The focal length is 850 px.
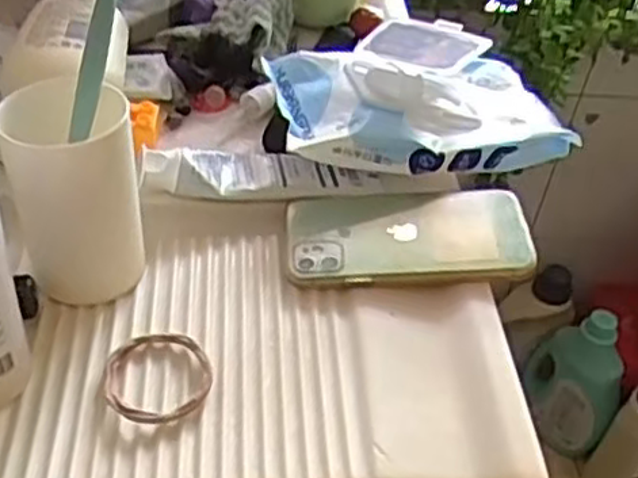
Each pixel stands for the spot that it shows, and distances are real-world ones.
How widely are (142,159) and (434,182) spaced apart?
193 mm

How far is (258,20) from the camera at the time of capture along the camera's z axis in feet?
2.134

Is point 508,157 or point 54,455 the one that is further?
point 508,157

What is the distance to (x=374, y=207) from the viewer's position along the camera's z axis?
57.9cm

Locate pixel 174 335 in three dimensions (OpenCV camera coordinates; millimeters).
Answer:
(-81, 54, 475)

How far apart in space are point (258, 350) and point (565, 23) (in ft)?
3.080

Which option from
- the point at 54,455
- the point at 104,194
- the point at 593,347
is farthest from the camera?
the point at 593,347

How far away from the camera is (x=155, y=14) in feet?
2.304

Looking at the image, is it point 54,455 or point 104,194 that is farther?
point 104,194

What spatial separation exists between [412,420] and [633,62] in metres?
1.063

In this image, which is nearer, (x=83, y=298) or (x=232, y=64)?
(x=83, y=298)

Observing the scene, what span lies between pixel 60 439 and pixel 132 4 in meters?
0.400

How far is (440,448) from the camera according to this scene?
1.423 feet

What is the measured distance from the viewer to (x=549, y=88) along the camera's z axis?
1.237 meters

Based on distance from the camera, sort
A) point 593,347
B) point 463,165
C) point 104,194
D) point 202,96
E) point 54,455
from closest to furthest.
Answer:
point 54,455, point 104,194, point 463,165, point 202,96, point 593,347

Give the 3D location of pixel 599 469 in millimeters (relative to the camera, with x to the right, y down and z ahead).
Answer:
(527, 434, 1615)

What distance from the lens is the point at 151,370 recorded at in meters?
0.459

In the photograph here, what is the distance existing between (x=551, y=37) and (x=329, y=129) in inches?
29.59

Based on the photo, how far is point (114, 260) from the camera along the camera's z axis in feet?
1.608

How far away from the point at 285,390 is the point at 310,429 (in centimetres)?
2.8

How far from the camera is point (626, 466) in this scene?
1.550 meters

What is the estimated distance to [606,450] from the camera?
1.591m

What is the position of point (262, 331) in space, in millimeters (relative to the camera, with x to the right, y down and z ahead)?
(-33, 53, 486)
